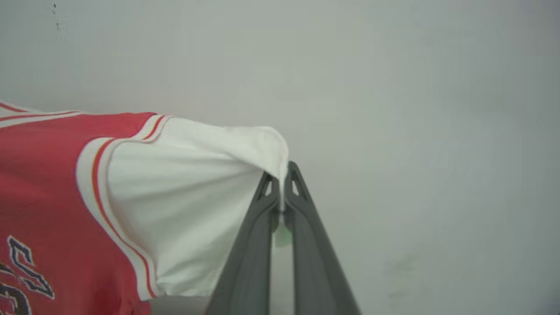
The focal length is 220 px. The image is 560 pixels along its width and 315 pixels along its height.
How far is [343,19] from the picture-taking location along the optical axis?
0.267 m

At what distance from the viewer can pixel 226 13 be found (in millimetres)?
268

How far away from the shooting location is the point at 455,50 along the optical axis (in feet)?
0.891

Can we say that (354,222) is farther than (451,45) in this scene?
Yes

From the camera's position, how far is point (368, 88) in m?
0.293

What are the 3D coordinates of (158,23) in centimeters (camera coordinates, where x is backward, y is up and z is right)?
(-27.3, 17.1, -15.6)

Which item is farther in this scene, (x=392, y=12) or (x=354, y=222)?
(x=354, y=222)

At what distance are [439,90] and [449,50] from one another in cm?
5.2

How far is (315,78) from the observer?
0.292 meters

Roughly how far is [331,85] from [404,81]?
0.326 ft

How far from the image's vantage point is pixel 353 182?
34.0 centimetres

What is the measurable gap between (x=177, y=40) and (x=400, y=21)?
0.291 metres

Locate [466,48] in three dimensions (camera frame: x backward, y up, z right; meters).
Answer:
(-0.270, 0.141, 0.250)

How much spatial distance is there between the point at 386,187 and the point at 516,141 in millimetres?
200

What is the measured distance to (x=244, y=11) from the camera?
26.7cm

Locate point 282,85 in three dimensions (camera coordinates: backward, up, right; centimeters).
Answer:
(-29.7, 9.7, 0.6)

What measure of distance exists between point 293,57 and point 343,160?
0.167 m

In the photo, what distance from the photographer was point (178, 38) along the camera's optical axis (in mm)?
279

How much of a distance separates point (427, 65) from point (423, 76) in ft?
0.047

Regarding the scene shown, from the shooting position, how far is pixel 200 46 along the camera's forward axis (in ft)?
0.924

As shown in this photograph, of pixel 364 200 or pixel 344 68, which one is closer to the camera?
pixel 344 68
